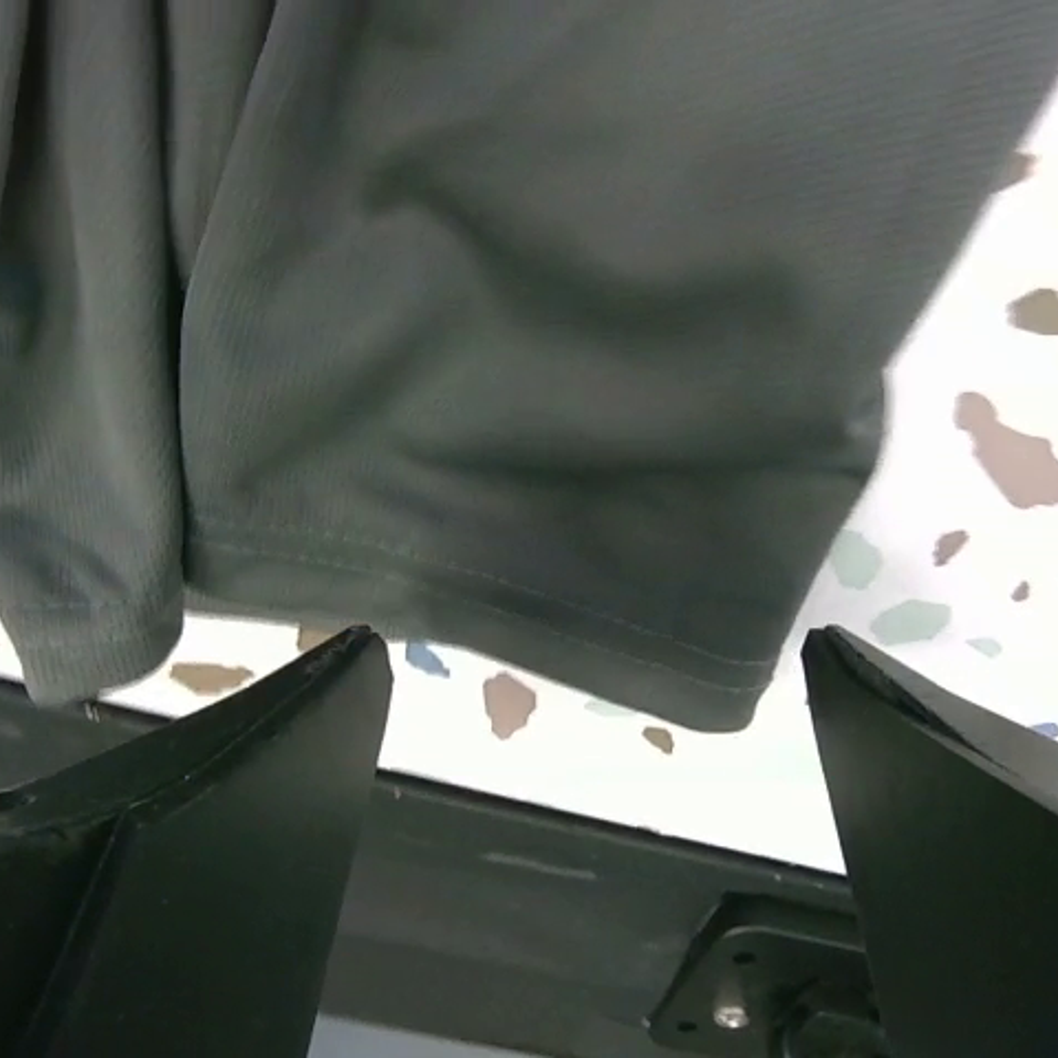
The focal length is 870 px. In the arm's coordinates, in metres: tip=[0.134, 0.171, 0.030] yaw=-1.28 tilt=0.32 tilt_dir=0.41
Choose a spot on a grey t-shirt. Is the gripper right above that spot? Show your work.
Grey t-shirt: pixel (474, 325)
Where the gripper would land: (598, 586)
Gap right in the image: about -0.019 m
Gap up in the image: about 0.051 m
Image right, in the arm's axes = (cos(yaw), sin(yaw)) = (cos(-1.28), sin(-1.28)) = (0.287, -0.958)
Image up, in the arm's axes = (-sin(yaw), cos(yaw)) = (0.958, 0.287)
Move = gap right * image right + gap up * image up = -0.019 * (0.287, -0.958) + 0.051 * (0.958, 0.287) = (0.043, 0.033) m
Goal = tip + move = (0.134, 0.171) + (0.043, 0.033) = (0.177, 0.204) m
Distance to move = sqrt(0.043^2 + 0.033^2) = 0.054 m
Lined up (within 0.02 m)? 0.054 >= 0.02, so no
